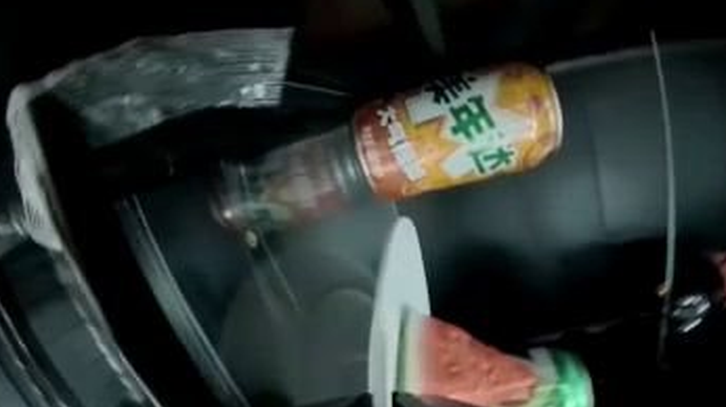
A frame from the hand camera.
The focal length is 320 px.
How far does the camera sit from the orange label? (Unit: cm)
15.6 centimeters
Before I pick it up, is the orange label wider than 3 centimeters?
yes
